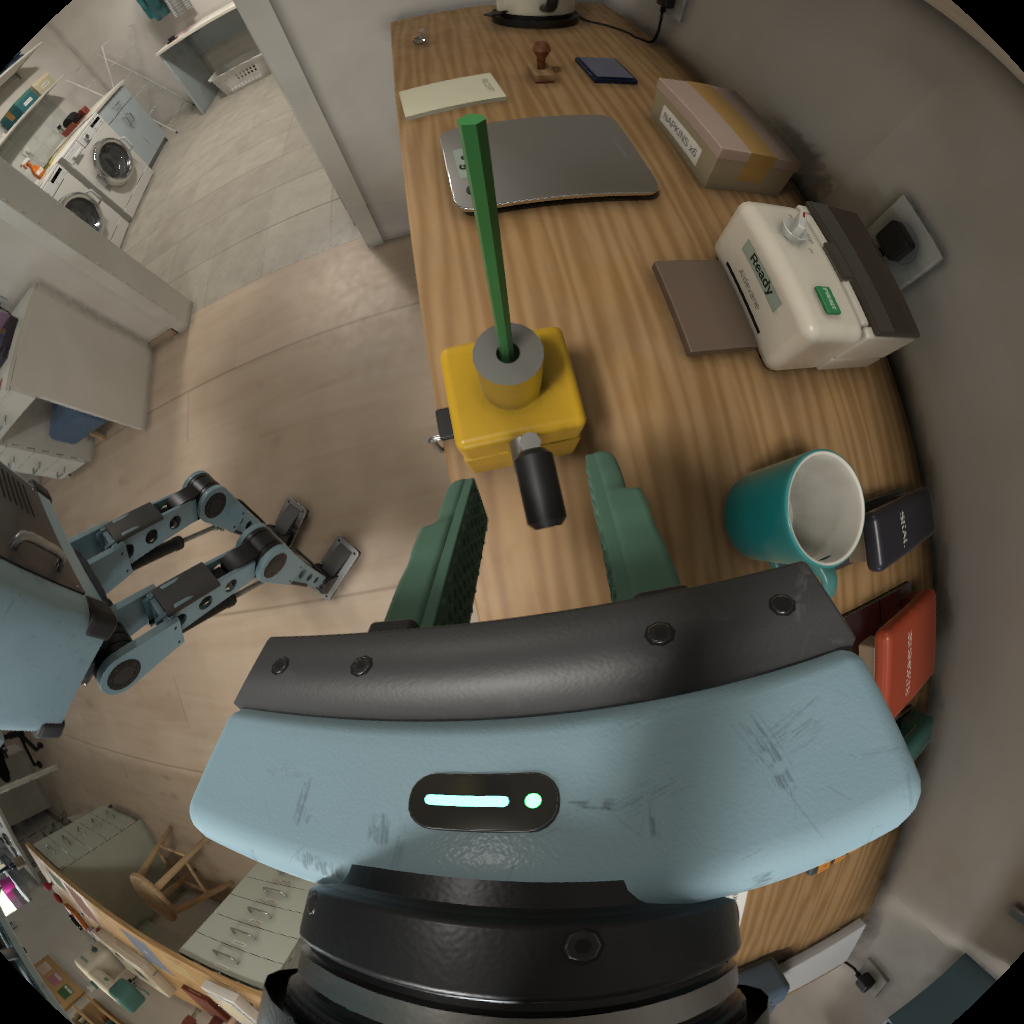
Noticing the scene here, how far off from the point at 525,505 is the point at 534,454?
2.2cm

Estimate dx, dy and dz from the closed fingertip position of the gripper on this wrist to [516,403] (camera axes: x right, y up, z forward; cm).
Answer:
(-0.6, 5.2, 7.0)

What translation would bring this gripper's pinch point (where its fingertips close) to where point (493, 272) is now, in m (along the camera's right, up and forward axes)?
(-0.015, 0.079, -0.021)

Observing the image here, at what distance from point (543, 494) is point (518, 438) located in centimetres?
6.4

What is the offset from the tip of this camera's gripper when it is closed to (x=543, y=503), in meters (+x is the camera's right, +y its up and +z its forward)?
(0.005, -0.005, 0.018)

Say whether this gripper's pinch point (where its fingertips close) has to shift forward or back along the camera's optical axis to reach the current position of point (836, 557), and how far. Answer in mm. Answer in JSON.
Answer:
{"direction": "forward", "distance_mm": 63}

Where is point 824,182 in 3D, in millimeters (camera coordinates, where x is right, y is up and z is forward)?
(401, 423, 285)

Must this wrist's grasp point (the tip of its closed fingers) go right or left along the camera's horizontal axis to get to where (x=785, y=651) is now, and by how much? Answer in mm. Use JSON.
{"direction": "right", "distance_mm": 30}

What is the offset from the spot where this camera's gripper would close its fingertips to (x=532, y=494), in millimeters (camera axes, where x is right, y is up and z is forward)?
(0, -1, 19)

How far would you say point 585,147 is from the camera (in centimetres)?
32.2

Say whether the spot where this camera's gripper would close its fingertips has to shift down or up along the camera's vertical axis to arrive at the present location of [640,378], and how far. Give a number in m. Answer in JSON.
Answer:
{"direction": "up", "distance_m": 0.104}

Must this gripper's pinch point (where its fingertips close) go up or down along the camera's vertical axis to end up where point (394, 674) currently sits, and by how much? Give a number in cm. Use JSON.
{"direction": "down", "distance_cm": 3.6}

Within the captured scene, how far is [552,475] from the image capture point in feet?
0.569

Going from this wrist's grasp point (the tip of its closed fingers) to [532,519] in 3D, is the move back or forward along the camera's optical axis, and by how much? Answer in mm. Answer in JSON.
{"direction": "forward", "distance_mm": 21}

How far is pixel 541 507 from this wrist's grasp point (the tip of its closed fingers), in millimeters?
20

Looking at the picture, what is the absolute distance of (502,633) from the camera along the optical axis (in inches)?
2.56

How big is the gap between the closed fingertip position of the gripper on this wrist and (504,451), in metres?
0.113

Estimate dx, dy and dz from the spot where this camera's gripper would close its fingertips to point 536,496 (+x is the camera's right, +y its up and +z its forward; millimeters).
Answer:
(2, -2, 19)

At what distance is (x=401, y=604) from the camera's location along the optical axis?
9.7 cm
